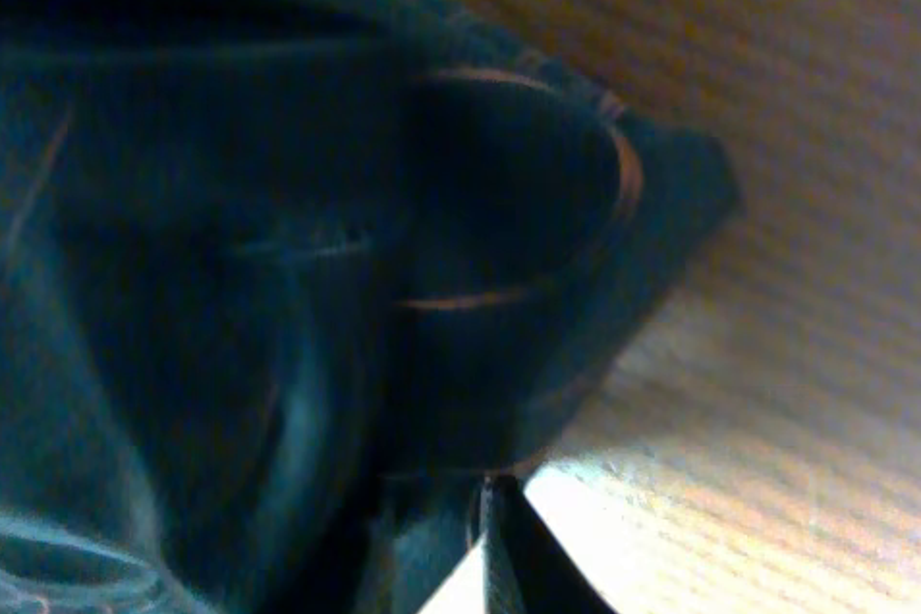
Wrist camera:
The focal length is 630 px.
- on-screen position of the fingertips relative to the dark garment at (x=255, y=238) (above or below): Below
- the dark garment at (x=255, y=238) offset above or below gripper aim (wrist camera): 1.7 inches up
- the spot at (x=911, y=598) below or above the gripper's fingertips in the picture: Below
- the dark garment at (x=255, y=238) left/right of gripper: Left
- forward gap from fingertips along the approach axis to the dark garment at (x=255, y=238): 0.3 inches
